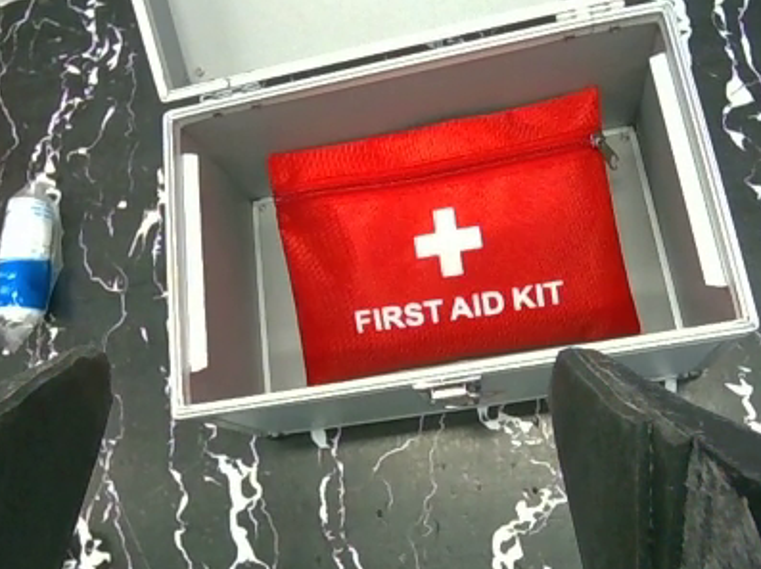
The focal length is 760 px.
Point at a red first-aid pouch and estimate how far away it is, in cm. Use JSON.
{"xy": [451, 240], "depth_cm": 40.9}
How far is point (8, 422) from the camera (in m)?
0.106
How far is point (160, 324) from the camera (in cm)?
48.8
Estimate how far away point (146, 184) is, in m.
0.520
